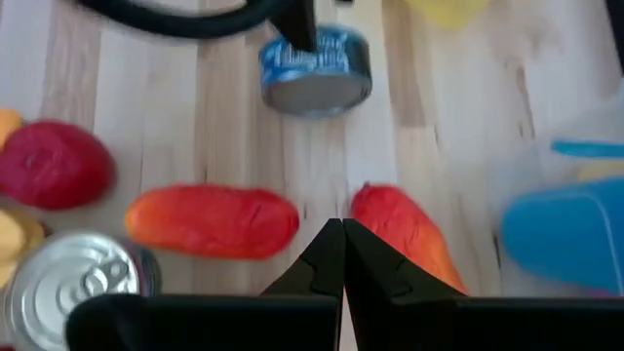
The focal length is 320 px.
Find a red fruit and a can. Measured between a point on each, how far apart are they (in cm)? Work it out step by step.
Red fruit: pixel (57, 166), depth ≈ 21.5 cm
Can: pixel (317, 83), depth ≈ 21.4 cm
Gap in the image plane ≈ 18.7 cm
Depth gap = 21.5 - 21.4 = 0.1 cm
Straight-line distance = √(gap in the image plane² + depth gap²) = √(18.7² + 0.1²) = 18.7 cm
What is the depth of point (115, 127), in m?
0.274
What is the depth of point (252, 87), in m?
0.286
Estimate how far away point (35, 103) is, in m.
0.275
